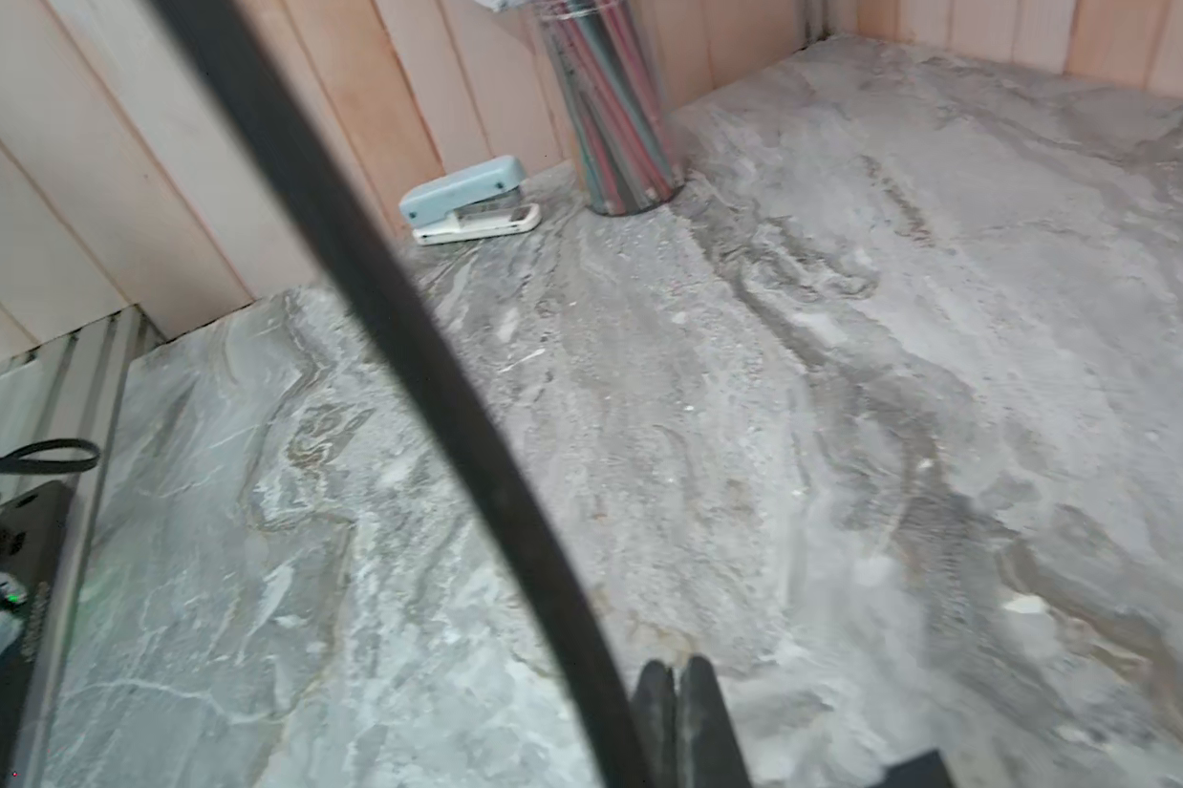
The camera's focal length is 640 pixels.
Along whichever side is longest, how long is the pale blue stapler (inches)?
around 3.6 inches

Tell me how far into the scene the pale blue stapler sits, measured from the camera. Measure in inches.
around 19.1 inches

